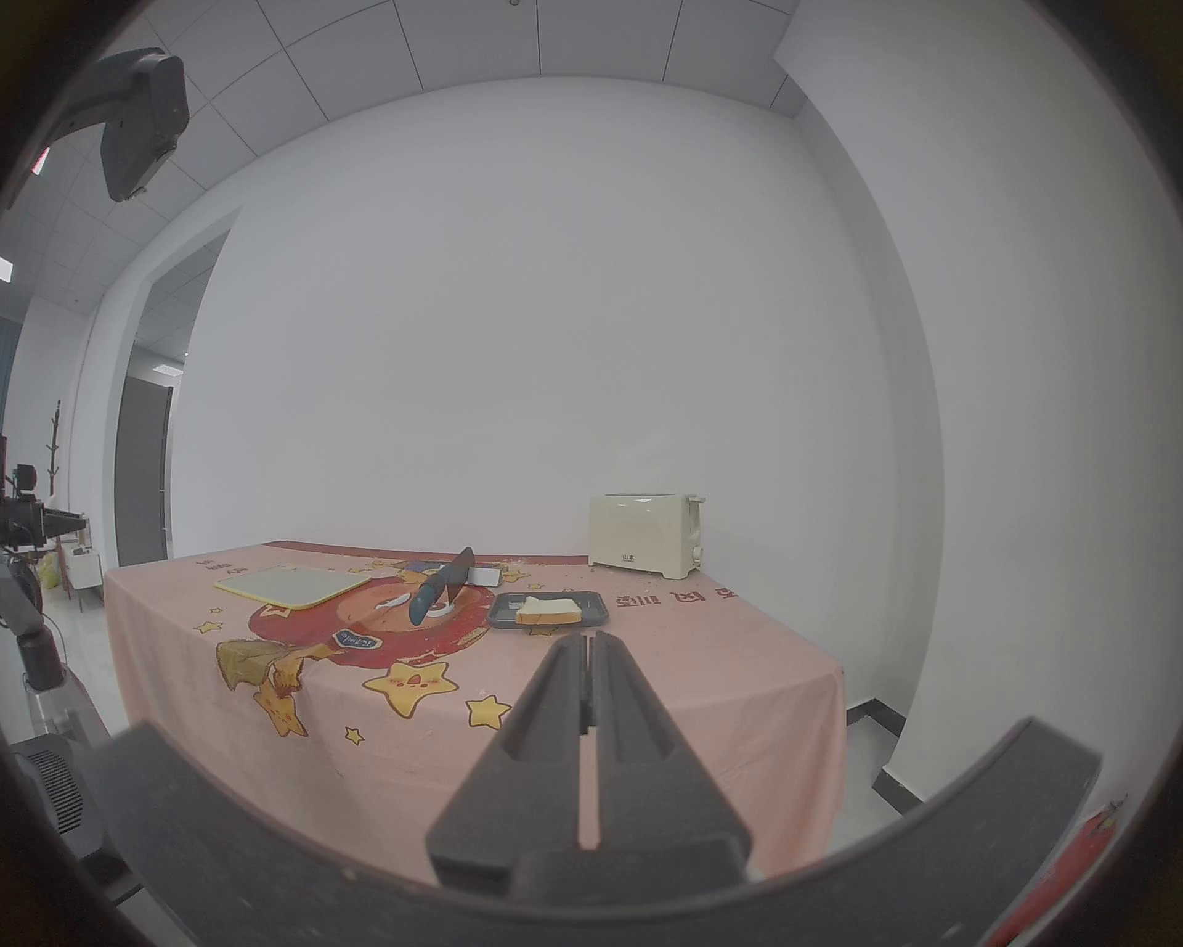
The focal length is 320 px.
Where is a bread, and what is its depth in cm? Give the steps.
Position in the image: (536, 610)
Edge pixels: (517, 610), (581, 610)
Size in the image = 581 - 517 = 64 px
Real size ~ 7.5 cm
Depth = focal length * real size / size in the image = 320 * 7.5 / 64 = 37.5 cm
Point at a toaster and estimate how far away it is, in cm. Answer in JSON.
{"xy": [634, 531], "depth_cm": 64.5}
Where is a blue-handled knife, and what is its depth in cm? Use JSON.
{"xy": [453, 573], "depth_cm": 44.0}
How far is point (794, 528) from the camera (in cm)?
84.8
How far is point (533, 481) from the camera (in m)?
0.817
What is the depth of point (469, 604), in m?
0.445
